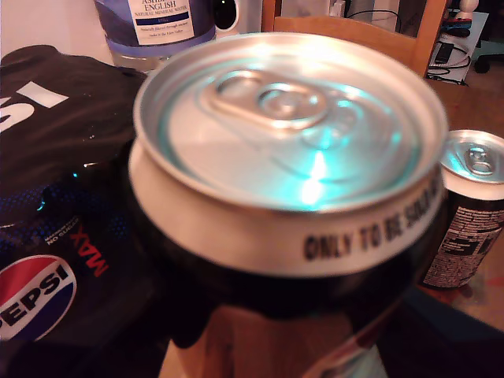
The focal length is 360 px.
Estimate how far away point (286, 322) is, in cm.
6.0
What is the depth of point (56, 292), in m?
0.225
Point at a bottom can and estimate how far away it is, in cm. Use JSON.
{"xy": [473, 159], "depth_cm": 22.5}
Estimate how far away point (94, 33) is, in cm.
48.6
